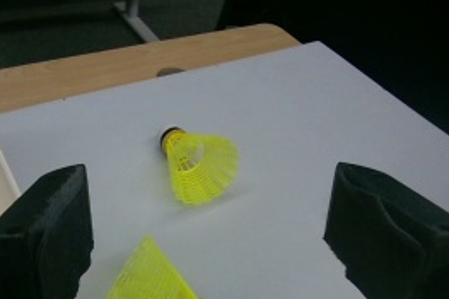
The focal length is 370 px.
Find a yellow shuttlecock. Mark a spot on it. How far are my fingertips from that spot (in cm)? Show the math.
Where the fingertips would meet: pixel (200, 187), depth ≈ 10.8 cm
Yellow shuttlecock: pixel (204, 158), depth ≈ 33.1 cm
Forward = object depth - fingertip depth = 33.1 - 10.8 = 22.3 cm
Right of the fingertips ≈ 1.3 cm
Down from the fingertips ≈ -3.6 cm
Distance = √(forward² + right² + down²) = √(22.3² + 1.3² + (-3.6)²) = 22.6 cm
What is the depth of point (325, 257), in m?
0.316
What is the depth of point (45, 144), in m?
0.342
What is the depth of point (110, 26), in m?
1.788
